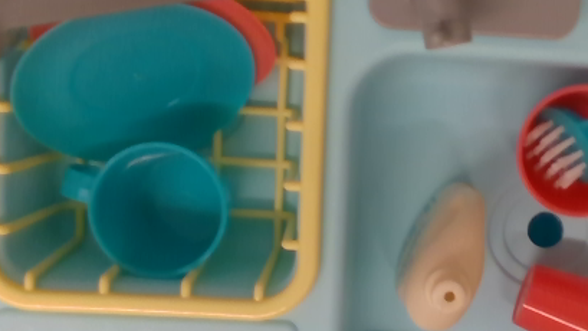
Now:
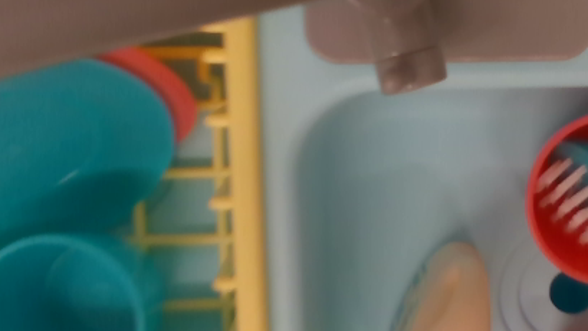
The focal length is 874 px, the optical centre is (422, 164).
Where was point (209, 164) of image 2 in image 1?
[274, 106]
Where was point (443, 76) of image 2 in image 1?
[469, 40]
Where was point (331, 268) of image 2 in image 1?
[362, 193]
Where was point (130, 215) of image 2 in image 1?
[211, 139]
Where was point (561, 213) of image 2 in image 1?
[542, 163]
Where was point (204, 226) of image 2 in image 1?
[266, 154]
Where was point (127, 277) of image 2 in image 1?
[216, 178]
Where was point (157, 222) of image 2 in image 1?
[230, 148]
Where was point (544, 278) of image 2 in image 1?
[524, 217]
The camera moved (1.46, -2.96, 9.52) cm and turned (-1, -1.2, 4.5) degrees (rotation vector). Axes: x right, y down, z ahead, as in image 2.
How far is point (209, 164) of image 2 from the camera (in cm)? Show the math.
Same point in image 1: (274, 106)
Lens distortion: small
Corrected for the turn = (274, 106) rotated by (1, 1.2, -4.5) degrees = (288, 102)
Parallax in x = 288 - 209 = 79 px
Pixels from centre = 288 - 422 = -134 px
Depth = (focal length * move right - pixels from centre * move ahead) / parallax = (874 * 1.46 - (-134) * 9.52) / 79 = (1276.04 - (-1275.68)) / 79 = 2551.72 / 79 = 32.3 cm
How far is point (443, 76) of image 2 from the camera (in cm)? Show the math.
Same point in image 1: (469, 40)
Lens distortion: small
Corrected for the turn = (469, 40) rotated by (1, 1.2, -4.5) degrees = (477, 20)
Parallax in y = 20 - 76 = -56 px
Pixels from centre = 20 - 164 = -144 px
Depth = (focal length * move down - pixels from centre * move ahead) / parallax = (874 * (-2.96) - (-144) * 9.52) / (-56) = (-2587.04 - (-1370.88)) / (-56) = -1216.16 / (-56) = 21.7 cm
